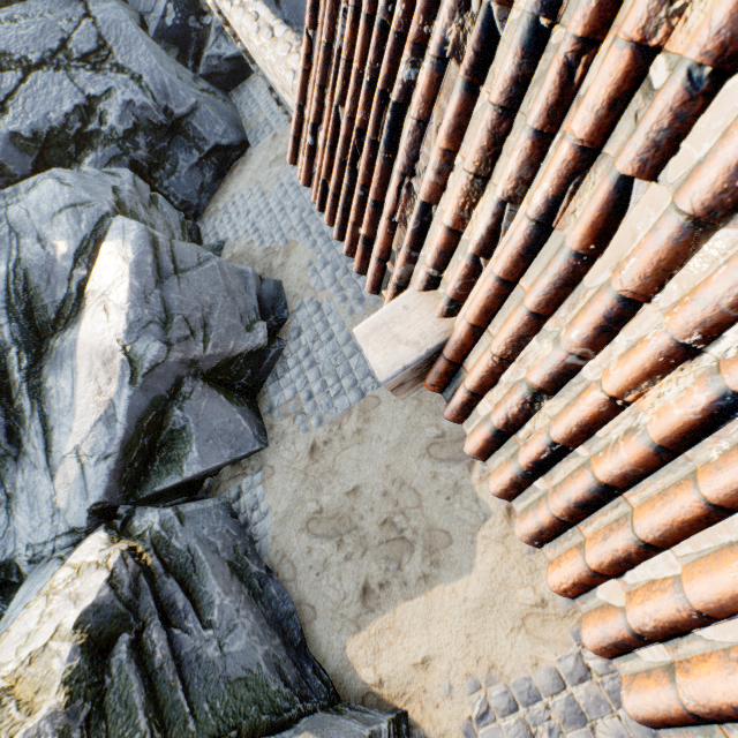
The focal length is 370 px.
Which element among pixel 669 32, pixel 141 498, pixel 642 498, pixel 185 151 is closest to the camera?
pixel 669 32

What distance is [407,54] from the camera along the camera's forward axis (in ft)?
5.26

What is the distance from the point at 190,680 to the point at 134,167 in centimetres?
994

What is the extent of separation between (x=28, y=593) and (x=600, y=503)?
21.6ft

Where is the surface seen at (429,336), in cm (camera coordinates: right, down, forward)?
(28, -15, 171)

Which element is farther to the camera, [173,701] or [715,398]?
[173,701]

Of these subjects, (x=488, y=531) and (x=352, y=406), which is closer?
(x=488, y=531)

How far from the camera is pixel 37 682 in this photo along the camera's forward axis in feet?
11.1

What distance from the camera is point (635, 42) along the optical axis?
2.92 feet

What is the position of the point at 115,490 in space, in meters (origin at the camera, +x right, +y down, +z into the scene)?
(-3.48, 1.67, 5.07)

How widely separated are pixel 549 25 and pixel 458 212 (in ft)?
1.95

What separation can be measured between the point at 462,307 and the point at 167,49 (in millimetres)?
13701

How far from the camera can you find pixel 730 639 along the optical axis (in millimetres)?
929

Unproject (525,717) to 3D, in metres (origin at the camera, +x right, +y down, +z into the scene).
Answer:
(1.46, 3.27, 3.46)

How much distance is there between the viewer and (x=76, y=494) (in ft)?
16.6

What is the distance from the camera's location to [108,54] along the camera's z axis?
27.6ft

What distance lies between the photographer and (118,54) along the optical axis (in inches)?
330

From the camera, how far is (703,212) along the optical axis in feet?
2.72

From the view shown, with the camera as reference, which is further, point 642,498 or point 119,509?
point 119,509

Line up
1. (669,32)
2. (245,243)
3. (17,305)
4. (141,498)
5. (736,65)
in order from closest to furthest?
(736,65) → (669,32) → (141,498) → (17,305) → (245,243)

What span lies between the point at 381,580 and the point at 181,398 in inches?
143

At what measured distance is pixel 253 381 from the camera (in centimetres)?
632

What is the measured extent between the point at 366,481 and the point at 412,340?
3.64m
